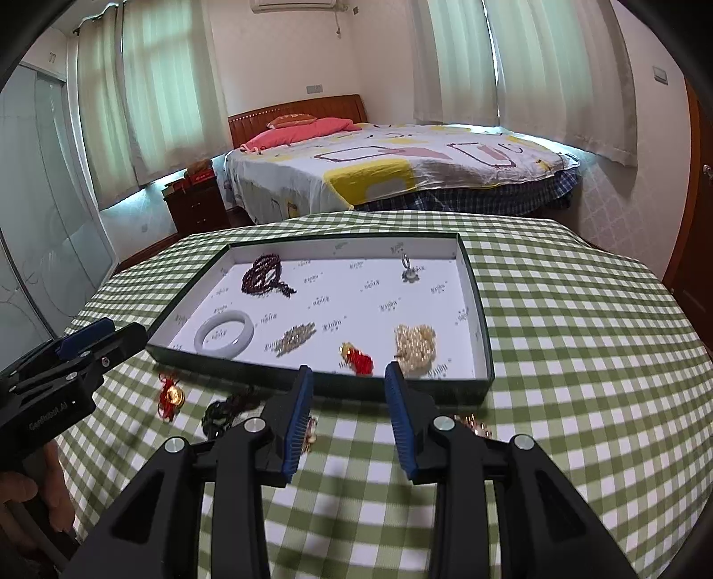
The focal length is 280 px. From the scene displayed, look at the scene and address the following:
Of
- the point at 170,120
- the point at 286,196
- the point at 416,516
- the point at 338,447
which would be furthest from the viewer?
the point at 170,120

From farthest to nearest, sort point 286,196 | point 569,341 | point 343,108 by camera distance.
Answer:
point 343,108 > point 286,196 > point 569,341

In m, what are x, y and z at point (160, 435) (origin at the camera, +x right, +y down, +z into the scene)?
(-0.168, 0.117, 0.182)

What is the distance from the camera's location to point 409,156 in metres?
0.612

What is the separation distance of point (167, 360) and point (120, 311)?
254 mm

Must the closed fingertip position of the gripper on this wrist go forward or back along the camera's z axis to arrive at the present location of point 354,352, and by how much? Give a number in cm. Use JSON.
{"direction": "forward", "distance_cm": 8.7}

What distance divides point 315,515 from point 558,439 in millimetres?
175

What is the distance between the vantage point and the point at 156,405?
8.22 inches

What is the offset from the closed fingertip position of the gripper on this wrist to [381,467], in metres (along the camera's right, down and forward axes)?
(0.021, 0.068, 0.025)

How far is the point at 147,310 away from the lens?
347mm

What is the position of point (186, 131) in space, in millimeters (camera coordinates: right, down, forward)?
(-1373, -1500, 1678)

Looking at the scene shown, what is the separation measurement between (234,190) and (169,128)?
965 mm

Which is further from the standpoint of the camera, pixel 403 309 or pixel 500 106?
pixel 500 106

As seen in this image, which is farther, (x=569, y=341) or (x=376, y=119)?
(x=376, y=119)

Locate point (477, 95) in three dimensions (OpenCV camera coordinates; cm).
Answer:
(82.5, -133.0, 118.1)

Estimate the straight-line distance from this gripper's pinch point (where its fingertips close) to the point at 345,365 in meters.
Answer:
0.096

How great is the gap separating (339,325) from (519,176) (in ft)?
3.140

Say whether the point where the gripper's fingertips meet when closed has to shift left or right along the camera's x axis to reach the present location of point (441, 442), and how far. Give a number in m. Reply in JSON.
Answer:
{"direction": "right", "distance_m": 0.025}

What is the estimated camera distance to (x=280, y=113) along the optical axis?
2.027 meters

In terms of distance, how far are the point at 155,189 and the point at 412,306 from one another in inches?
101.40

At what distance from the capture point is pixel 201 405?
0.680 feet

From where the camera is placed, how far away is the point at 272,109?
1.968 meters

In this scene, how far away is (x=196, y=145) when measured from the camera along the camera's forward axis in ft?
5.870

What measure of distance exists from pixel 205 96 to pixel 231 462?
263.1cm

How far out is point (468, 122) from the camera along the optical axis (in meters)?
1.378

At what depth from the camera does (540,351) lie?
19.7cm

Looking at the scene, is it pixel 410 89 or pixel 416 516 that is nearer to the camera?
pixel 416 516
